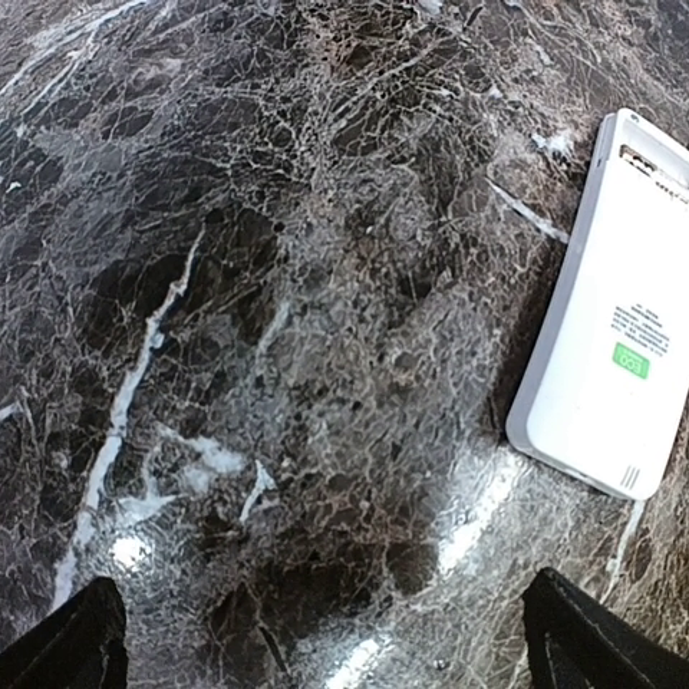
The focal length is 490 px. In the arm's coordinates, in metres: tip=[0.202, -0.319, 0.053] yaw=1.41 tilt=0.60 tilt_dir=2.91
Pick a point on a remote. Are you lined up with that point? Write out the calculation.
Remote: pixel (620, 309)
Going straight down, the gripper lands at: (319, 559)
Error right in the image ≈ 0.092 m
Error up in the image ≈ 0.070 m
Image right, in the arm's axes = (cos(yaw), sin(yaw)) = (cos(1.41), sin(1.41)) = (0.160, 0.987)
Image up, in the arm's axes = (-sin(yaw), cos(yaw)) = (-0.987, 0.160)
Move = error right × image right + error up × image up = 0.092 × (0.160, 0.987) + 0.070 × (-0.987, 0.160) = (-0.054, 0.102) m
New position = tip + move = (0.202, -0.319) + (-0.054, 0.102) = (0.148, -0.217) m
Distance to move = √((-0.054)² + 0.102²) = 0.115 m
Lined up (within 0.02 m)? 0.115 ≥ 0.02, so no
